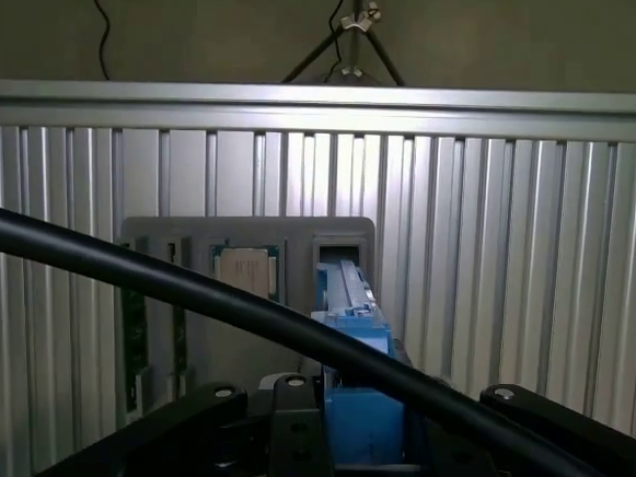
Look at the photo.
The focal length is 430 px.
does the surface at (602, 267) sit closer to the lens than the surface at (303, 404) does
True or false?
False
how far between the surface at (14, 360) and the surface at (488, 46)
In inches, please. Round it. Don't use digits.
Forty-nine inches
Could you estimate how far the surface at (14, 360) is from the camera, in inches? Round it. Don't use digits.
Fifteen inches
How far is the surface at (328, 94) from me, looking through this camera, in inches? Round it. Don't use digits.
Fourteen inches
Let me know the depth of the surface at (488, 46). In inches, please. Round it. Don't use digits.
Forty-six inches
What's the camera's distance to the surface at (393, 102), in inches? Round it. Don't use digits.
Thirteen inches
